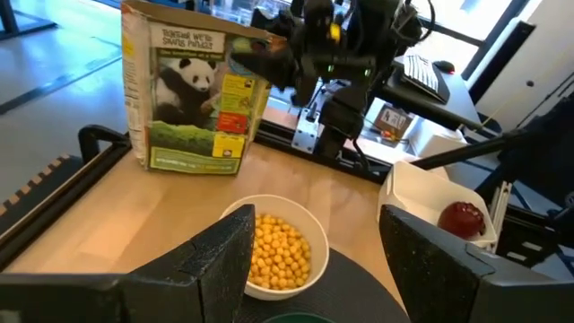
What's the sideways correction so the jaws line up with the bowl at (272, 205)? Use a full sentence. The side-to-side move that centers the gripper on the bowl at (272, 205) is 38 mm left.
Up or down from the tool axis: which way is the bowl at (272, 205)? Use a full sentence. In the gripper's own frame, the vertical direction toward the bowl at (272, 205) is down.
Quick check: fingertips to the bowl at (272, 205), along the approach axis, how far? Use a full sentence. The approach-axis offset between the TCP and the bowl at (272, 205) is 298 mm.
